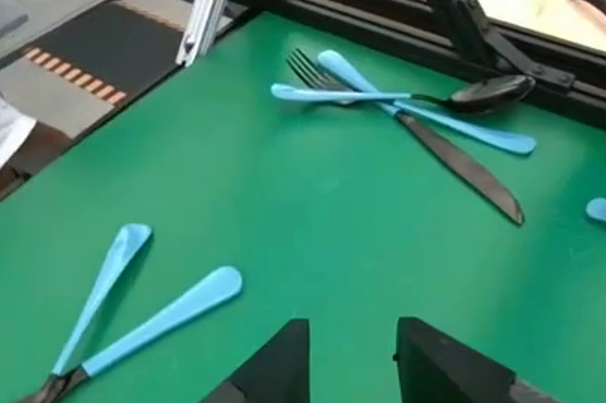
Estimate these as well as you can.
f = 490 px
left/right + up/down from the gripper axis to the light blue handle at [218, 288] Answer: left: 63 millimeters, then down: 65 millimeters
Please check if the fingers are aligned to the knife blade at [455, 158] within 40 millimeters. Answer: no
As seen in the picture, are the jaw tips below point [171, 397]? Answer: no
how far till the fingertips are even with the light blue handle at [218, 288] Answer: ~169 millimeters
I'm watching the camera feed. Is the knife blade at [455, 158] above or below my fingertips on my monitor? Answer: above
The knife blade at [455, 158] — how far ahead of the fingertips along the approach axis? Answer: ~259 millimeters
